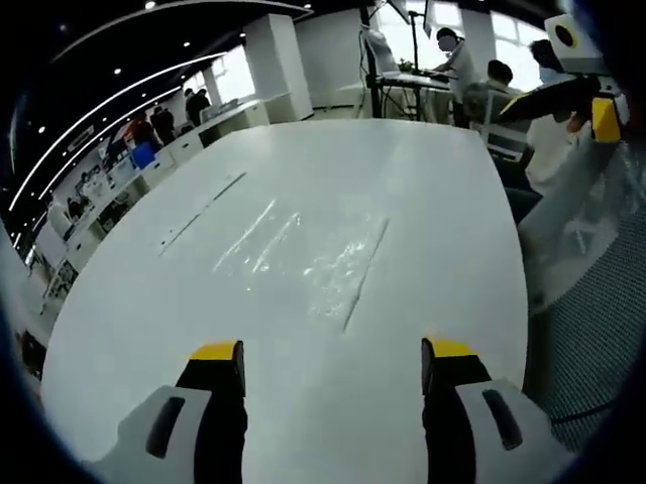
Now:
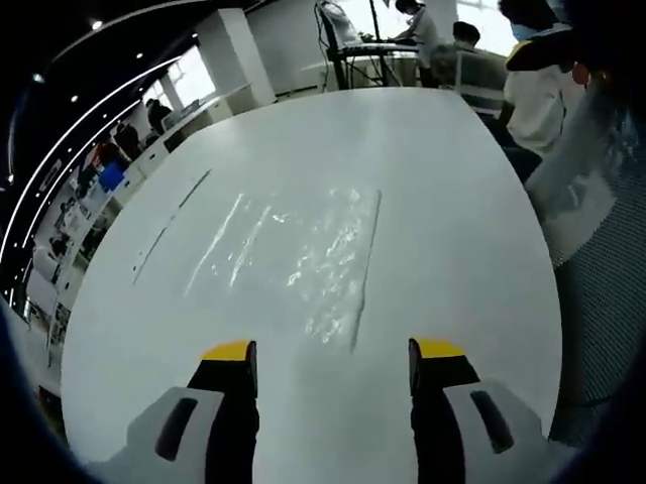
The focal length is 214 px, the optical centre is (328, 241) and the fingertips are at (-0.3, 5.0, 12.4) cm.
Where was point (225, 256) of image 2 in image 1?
[252, 248]
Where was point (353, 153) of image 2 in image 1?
[373, 181]
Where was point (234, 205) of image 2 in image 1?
[267, 207]
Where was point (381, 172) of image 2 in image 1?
[392, 201]
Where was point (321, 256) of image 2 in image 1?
[332, 259]
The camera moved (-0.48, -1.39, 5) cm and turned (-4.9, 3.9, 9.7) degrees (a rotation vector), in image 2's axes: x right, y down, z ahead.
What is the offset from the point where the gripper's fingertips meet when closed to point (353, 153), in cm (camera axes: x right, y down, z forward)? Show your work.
Match in image 1: (373, 181)
Lens distortion: small
Corrected for the turn = (373, 181) rotated by (4.9, -3.9, -9.7) degrees = (347, 156)
Disparity in x = 347 - 353 = -6 px, too small to triangulate
Depth by eye ≈ 30.2 cm
Right of the camera ≈ 3.8 cm
Down from the camera ≈ -13.3 cm
From the fingertips = (right, down, depth) - fingertips = (3.8, -13.3, 30.2) - (-0.3, 5.0, 12.4) = (4.1, -18.3, 17.8) cm
If I closed now, would that point be between the fingertips? no
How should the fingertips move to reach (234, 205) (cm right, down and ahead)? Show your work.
Match in image 1: (267, 207)
Lens distortion: small
Corrected for the turn = (267, 207) rotated by (4.9, -3.9, -9.7) degrees = (243, 200)
Disparity in x = 243 - 234 = 9 px, too small to triangulate
Depth by eye ≈ 29.7 cm
Right of the camera ≈ -14.1 cm
Down from the camera ≈ -5.5 cm
From the fingertips = (right, down, depth) - fingertips = (-14.1, -5.5, 29.7) - (-0.3, 5.0, 12.4) = (-13.8, -10.5, 17.3) cm
If I closed now, would that point be between the fingertips? no
